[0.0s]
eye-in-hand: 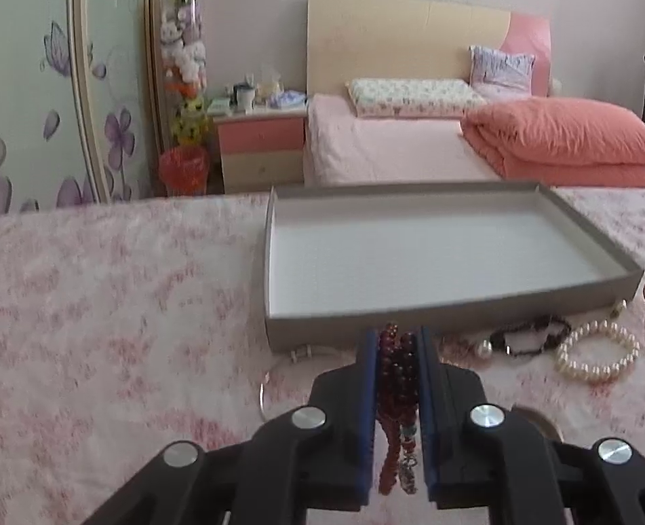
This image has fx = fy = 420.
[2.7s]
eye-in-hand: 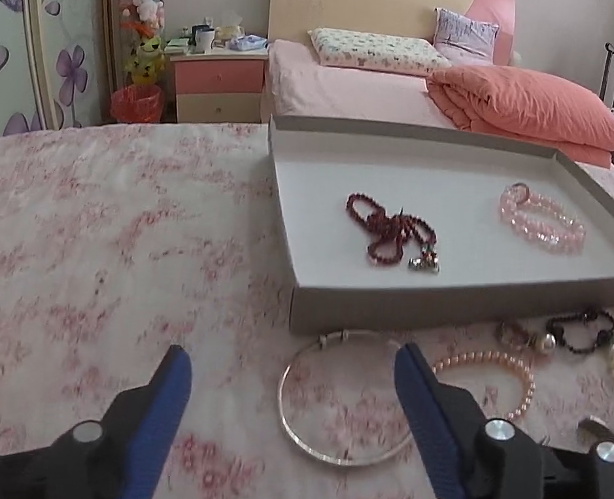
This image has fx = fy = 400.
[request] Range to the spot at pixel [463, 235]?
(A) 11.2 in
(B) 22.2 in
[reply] A
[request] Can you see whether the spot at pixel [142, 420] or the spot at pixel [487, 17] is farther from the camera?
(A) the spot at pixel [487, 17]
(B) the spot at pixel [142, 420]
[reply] A
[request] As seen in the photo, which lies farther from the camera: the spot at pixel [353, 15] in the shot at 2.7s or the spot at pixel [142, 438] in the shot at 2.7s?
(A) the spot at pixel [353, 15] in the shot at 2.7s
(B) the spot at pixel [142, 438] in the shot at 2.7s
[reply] A
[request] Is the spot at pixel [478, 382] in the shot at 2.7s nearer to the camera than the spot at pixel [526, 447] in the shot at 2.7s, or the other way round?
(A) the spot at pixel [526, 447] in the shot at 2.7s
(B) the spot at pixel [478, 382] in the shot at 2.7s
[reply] A
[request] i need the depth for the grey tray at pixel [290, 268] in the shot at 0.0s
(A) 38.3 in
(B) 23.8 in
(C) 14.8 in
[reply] C
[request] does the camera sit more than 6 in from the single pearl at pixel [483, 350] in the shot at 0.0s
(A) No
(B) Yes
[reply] B
